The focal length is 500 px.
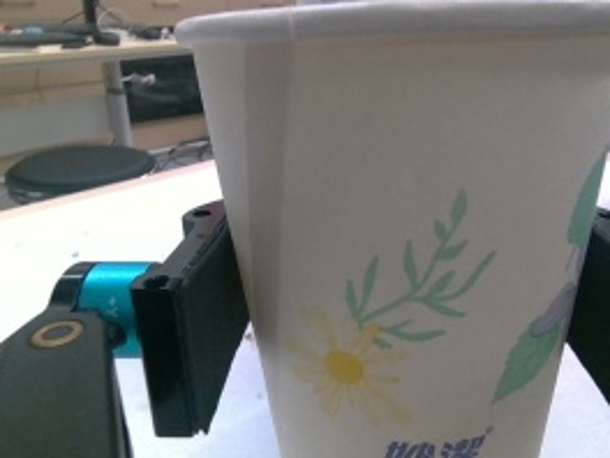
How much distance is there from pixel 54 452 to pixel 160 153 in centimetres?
278.4

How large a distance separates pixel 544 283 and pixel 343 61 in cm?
3.7

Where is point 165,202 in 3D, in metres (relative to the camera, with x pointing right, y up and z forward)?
(-0.115, 0.022, 0.432)

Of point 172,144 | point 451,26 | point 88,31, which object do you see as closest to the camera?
point 451,26

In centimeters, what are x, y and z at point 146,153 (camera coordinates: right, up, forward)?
(-38.5, 18.5, 127.6)

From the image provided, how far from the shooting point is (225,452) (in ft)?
0.66

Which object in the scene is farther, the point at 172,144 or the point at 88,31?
the point at 172,144

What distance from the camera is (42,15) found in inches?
88.77

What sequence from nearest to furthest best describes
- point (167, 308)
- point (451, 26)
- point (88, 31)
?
1. point (451, 26)
2. point (167, 308)
3. point (88, 31)

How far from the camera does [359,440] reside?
6.9cm

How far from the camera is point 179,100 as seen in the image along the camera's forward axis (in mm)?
2783

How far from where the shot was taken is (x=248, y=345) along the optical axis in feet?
0.85

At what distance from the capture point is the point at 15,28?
1.62m

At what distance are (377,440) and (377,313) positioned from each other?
0.81 inches

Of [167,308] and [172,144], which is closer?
[167,308]

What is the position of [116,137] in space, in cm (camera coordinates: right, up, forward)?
(-70.0, 34.3, 195.4)

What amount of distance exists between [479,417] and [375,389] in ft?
0.05

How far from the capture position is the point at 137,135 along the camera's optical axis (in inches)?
106.27

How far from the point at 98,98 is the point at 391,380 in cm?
205.9

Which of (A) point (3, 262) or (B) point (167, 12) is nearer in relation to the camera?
(A) point (3, 262)

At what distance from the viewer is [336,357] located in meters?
0.07

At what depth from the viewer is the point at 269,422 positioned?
0.21 metres

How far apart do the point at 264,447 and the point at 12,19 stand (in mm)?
2518
